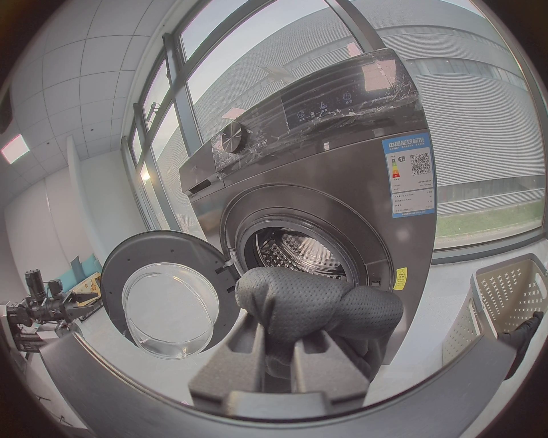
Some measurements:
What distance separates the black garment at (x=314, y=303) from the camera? about 6.7 cm
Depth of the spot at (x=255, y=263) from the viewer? about 45.9 cm
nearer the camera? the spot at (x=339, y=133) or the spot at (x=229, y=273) the spot at (x=339, y=133)
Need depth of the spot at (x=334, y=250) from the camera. about 25.5 cm
